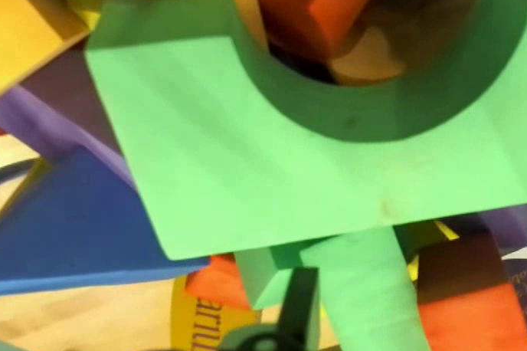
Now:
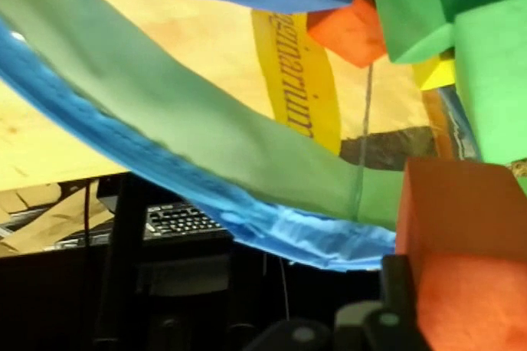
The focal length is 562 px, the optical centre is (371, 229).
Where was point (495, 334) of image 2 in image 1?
out of view
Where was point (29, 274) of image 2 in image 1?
out of view
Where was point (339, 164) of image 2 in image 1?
out of view
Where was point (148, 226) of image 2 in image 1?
out of view
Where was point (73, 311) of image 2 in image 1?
out of view
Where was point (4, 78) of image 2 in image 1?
out of view
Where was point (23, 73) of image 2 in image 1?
out of view
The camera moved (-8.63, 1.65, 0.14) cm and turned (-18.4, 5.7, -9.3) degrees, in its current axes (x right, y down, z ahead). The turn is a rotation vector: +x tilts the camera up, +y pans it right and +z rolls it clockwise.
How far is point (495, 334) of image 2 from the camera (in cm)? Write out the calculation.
Match in image 1: out of view, so can't triangulate
Estimated depth ≈ 14.8 cm
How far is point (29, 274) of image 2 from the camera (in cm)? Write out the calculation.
Match in image 1: out of view, so can't triangulate
Estimated depth ≈ 120.4 cm
